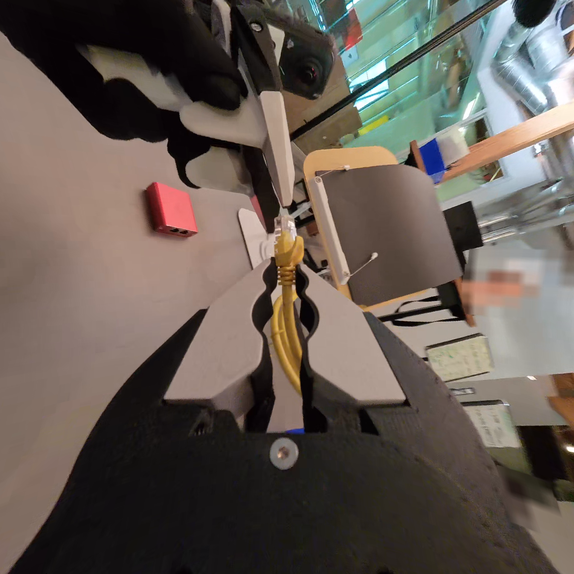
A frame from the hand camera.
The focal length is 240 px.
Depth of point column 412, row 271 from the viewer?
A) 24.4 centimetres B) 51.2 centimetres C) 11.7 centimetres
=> B
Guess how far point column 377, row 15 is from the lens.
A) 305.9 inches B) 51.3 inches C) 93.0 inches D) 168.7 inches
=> D
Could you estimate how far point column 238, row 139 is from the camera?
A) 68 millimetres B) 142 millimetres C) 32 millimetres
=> B
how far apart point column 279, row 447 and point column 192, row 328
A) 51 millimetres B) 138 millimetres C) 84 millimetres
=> A
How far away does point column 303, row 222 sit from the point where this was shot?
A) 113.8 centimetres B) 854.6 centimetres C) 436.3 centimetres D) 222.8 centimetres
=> D
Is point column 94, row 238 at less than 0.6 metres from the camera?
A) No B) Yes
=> B
